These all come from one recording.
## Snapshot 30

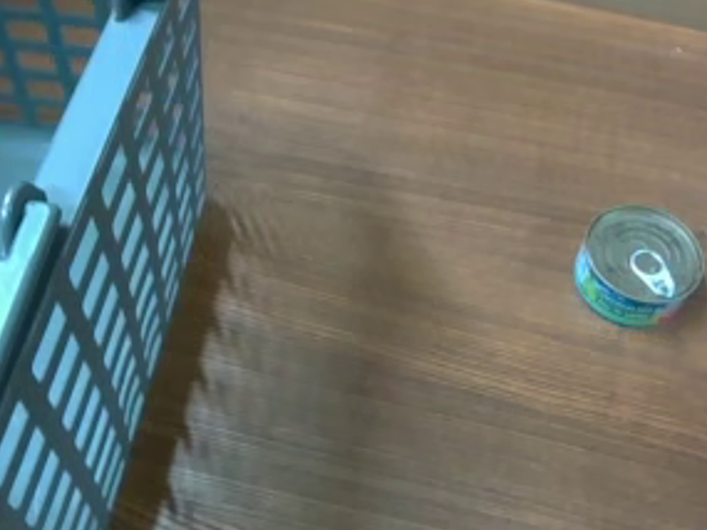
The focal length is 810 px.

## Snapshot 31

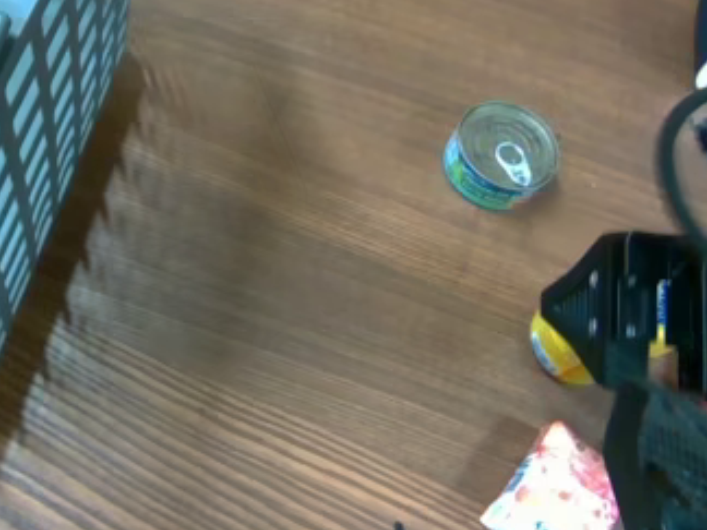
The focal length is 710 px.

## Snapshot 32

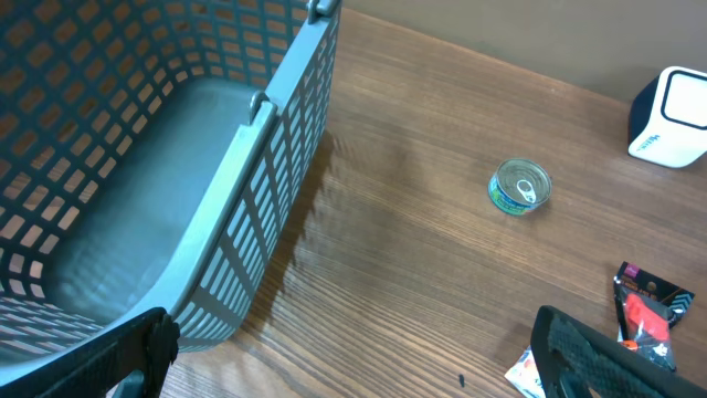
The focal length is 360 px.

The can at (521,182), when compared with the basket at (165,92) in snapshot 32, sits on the right.
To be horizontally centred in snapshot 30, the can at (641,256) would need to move left.
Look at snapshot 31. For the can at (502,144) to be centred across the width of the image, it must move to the left.
